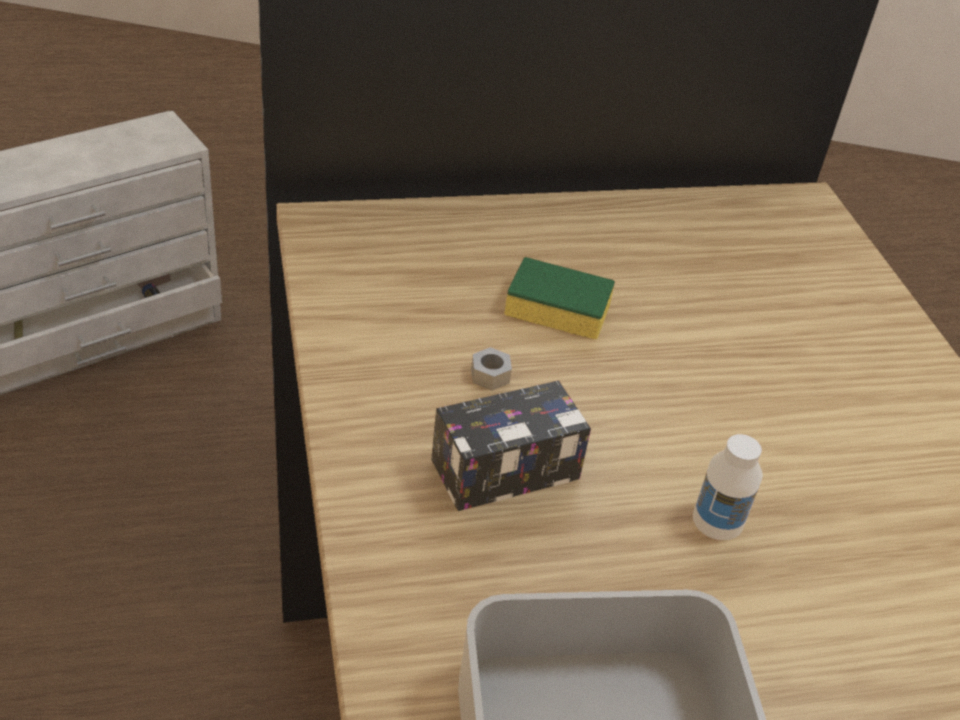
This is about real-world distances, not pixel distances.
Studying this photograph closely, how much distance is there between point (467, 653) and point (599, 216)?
714 millimetres

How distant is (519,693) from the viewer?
35.38 inches

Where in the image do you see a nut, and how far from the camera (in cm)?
(491, 362), 118.0 cm

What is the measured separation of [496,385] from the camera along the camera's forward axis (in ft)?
3.800

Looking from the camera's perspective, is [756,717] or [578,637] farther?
[578,637]

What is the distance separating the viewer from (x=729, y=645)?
2.861ft

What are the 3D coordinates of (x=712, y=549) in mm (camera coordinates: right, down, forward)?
(211, 172, 1031)

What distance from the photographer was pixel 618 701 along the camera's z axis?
90.2 cm

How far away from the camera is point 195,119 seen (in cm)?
322.0

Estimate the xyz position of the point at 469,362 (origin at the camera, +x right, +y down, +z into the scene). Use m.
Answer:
(-0.011, 0.003, 1.189)

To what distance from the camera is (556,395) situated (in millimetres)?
1061

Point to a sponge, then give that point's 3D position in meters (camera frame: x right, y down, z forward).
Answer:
[559, 297], at (0.086, -0.068, 1.227)

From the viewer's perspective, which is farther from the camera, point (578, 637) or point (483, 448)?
point (483, 448)

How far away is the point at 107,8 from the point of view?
3.595 m

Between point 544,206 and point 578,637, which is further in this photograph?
point 544,206

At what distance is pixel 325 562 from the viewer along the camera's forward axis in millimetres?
980

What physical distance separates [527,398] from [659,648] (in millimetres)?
256

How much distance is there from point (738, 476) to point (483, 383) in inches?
11.38

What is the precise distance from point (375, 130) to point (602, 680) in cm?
74.2
